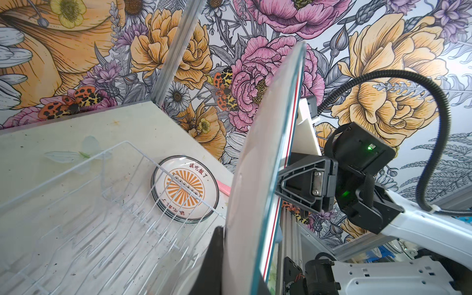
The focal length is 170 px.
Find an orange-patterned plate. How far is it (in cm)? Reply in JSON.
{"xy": [184, 189], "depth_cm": 46.8}
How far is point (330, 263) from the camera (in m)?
0.402
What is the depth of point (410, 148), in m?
0.521
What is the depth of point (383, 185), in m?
0.584
